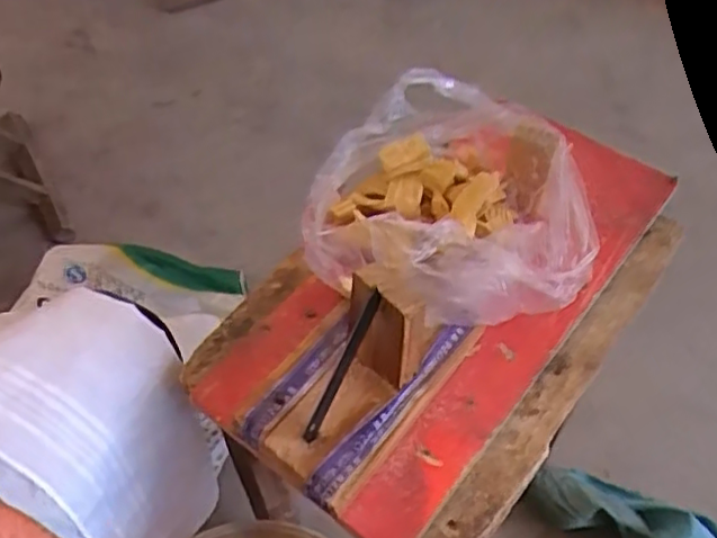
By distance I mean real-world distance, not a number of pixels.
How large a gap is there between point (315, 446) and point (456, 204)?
0.190 meters

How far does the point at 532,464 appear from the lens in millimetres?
447

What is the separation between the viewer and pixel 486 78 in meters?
1.346

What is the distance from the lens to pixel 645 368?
37.65 inches

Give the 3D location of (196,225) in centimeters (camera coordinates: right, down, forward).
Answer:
(-25.1, -6.7, 110.8)

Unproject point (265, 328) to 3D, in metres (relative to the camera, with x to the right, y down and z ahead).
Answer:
(-0.065, 0.041, 0.497)

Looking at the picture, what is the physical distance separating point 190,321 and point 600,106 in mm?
944

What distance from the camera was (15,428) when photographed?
0.421 metres

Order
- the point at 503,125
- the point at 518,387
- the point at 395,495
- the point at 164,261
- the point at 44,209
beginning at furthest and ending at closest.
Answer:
the point at 44,209, the point at 164,261, the point at 503,125, the point at 518,387, the point at 395,495

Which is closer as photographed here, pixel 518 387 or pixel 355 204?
pixel 518 387

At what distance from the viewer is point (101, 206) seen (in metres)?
1.299

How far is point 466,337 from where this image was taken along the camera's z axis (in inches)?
18.46

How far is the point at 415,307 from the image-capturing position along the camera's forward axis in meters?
0.395

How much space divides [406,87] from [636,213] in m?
0.208

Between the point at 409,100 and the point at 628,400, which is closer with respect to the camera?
the point at 409,100

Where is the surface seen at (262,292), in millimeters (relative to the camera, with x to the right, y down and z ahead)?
(-69, 17, 517)

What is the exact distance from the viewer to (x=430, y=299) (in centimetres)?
45.7

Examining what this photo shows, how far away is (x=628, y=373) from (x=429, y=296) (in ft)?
1.944

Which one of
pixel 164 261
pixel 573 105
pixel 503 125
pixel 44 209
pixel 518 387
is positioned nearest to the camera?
pixel 518 387

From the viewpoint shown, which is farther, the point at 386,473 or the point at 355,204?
the point at 355,204

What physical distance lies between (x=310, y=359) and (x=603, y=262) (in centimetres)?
22.7

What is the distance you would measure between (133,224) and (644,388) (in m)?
0.807

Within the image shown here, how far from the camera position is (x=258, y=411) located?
43.0cm
